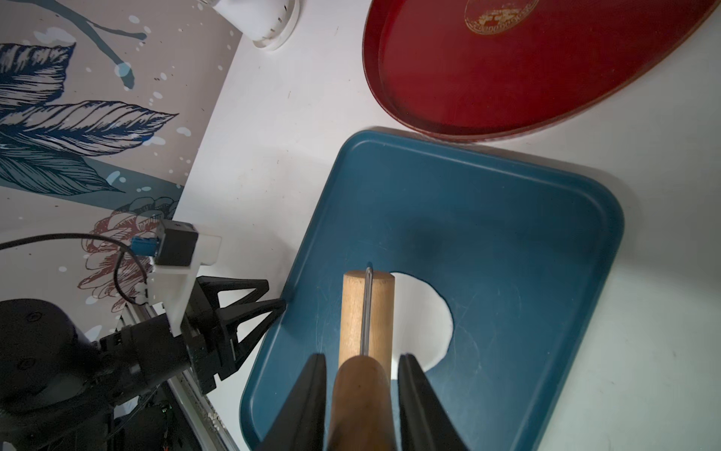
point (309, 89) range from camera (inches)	15.4
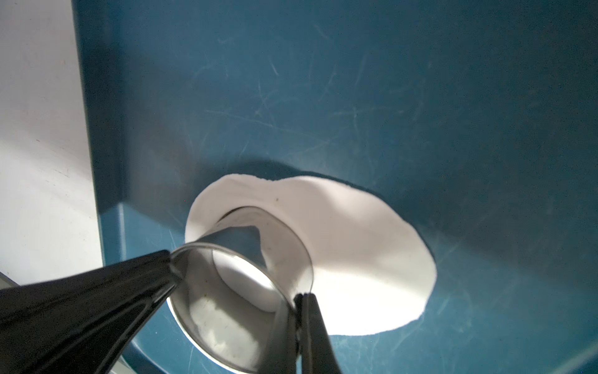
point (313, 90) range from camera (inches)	3.3
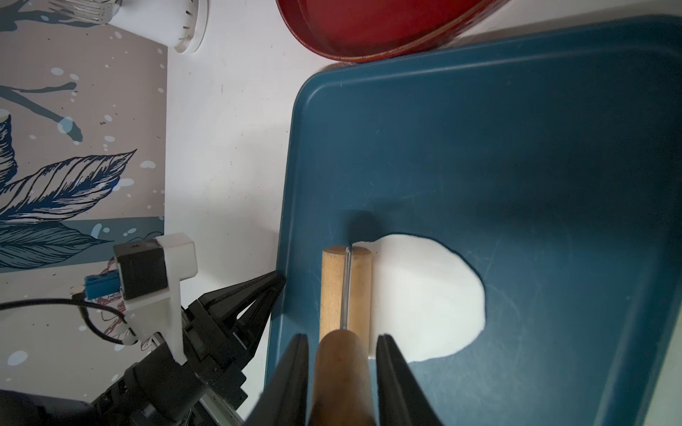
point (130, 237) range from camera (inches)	21.0
